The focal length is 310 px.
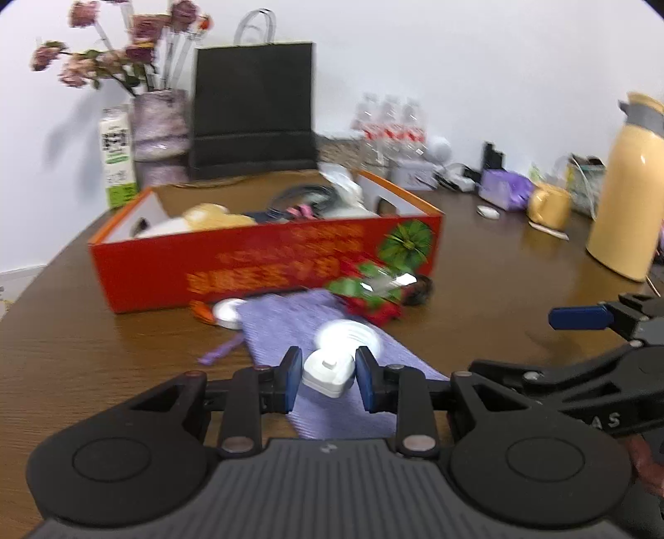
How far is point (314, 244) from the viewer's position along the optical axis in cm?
25.7

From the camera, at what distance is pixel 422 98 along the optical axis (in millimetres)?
710

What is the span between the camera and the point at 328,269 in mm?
274

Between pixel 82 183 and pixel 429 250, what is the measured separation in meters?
0.832

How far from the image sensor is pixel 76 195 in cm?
60.1

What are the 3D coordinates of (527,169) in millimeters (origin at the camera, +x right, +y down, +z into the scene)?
(698, -380, 886)

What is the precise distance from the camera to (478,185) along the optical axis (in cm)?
77.0

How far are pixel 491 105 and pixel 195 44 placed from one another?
2.759ft

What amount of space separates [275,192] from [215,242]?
238 mm

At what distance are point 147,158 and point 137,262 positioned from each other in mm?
441

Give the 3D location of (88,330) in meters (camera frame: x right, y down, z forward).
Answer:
(-0.220, 0.048, 0.217)

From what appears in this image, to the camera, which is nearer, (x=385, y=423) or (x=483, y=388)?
(x=483, y=388)

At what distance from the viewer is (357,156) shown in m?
0.651

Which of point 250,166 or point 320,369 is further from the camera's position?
point 250,166

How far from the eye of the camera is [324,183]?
1.492 feet

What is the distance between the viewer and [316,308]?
24.2cm

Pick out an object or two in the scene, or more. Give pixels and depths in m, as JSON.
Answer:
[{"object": "round white cap", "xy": [347, 337], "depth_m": 0.198}, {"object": "white disc", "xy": [227, 313], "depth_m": 0.234}, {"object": "purple cloth", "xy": [290, 324], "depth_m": 0.220}, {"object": "red box", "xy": [266, 256], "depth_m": 0.250}]

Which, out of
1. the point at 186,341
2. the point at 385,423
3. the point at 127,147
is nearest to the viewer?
the point at 385,423
